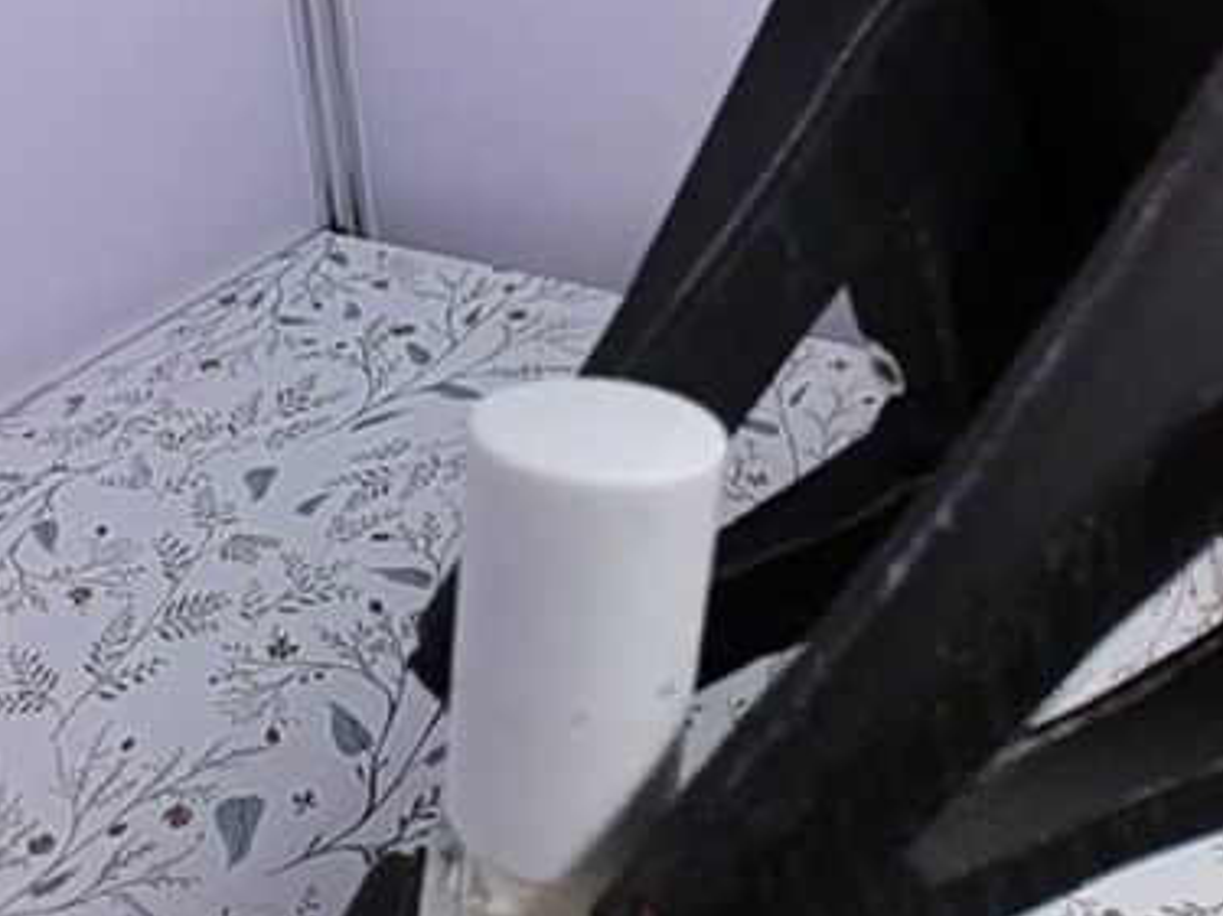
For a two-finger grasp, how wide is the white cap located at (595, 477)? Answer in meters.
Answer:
Roughly 0.015 m.
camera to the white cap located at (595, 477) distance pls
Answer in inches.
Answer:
Roughly 2.3 in.
